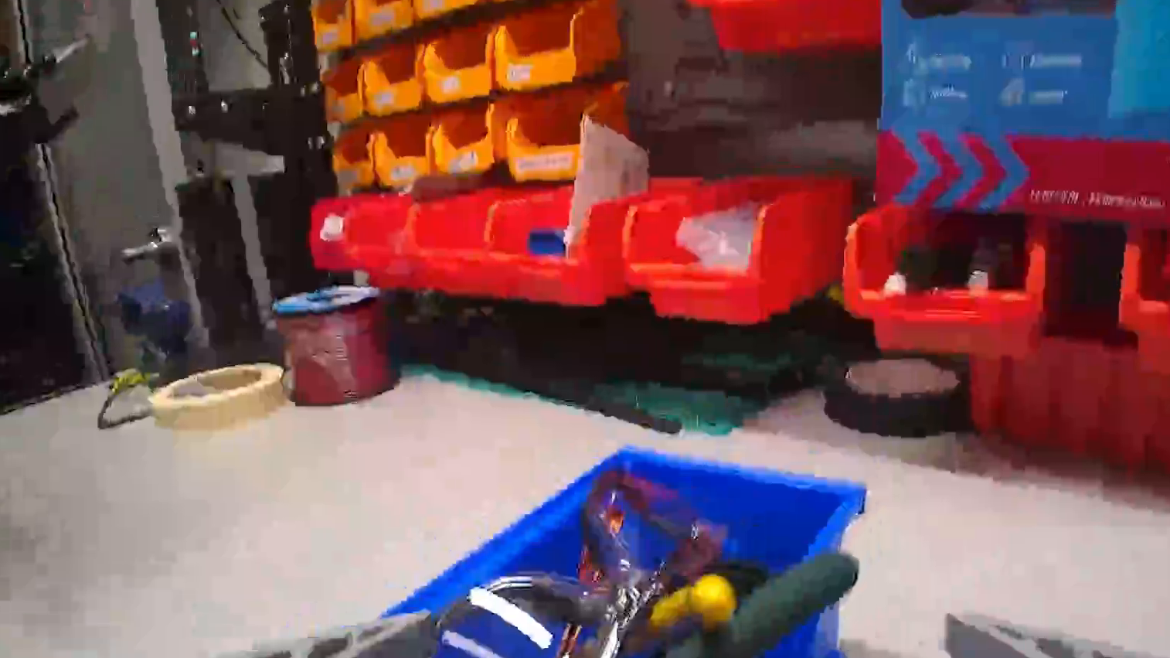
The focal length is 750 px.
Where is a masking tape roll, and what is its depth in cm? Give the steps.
Location: (219, 398)
Opposite edges: (152, 410), (283, 386)
Apparent size = √((283 − 152)² + (410 − 386)²) = 133 px
Actual size ≈ 10.7 cm
Distance = focal length × actual size ÷ apparent size = 750 × 10.7 ÷ 133 = 60.3 cm
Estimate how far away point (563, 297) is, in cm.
55.5
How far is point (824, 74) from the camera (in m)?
0.563
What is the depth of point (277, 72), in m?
0.754
